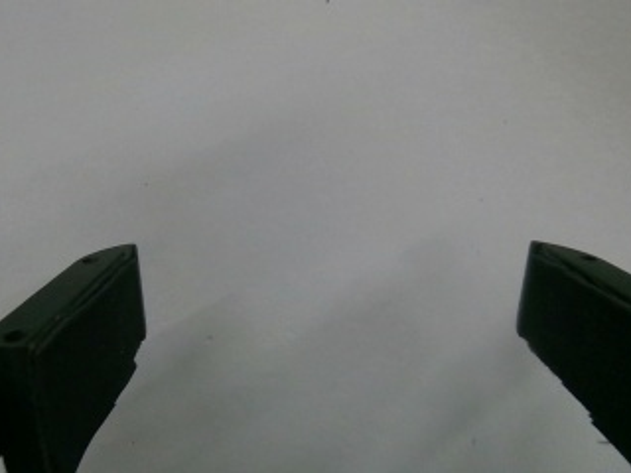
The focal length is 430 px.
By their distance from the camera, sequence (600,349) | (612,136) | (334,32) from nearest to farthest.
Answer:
(600,349) < (612,136) < (334,32)

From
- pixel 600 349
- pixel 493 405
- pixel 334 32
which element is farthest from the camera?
pixel 334 32

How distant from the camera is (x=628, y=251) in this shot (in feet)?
0.468

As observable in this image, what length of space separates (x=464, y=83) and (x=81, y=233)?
0.154 m

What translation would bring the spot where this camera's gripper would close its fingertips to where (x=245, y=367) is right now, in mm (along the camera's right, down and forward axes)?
(-21, 28, 1)

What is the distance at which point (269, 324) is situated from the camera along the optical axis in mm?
121

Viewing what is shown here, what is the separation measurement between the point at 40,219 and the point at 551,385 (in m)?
0.159

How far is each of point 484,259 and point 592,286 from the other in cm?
6.3

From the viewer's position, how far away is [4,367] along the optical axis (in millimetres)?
56

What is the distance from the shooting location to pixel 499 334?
125 mm

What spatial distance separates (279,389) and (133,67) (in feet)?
0.456

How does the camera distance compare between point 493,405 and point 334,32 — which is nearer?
point 493,405

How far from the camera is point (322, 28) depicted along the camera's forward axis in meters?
0.189

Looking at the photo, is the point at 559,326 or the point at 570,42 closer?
the point at 559,326

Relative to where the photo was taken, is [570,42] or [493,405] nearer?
[493,405]

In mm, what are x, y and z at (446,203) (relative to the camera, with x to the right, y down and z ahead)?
(44, -11, 147)

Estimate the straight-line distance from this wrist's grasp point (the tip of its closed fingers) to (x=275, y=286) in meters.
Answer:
0.020

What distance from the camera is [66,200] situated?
0.446 ft

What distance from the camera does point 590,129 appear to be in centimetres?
16.9

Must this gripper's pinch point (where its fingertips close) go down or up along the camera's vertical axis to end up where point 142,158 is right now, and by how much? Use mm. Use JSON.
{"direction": "up", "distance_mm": 35}

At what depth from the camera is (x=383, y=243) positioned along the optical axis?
0.137 meters

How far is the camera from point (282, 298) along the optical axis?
0.411 feet

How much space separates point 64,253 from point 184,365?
5.3 centimetres

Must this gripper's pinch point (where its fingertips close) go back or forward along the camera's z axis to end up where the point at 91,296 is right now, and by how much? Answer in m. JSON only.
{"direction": "back", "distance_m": 0.044}

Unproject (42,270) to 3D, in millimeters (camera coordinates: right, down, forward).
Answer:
(-83, 10, 123)

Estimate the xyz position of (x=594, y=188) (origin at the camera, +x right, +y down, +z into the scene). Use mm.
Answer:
(97, -17, 155)

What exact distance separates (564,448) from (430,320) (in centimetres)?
4.4
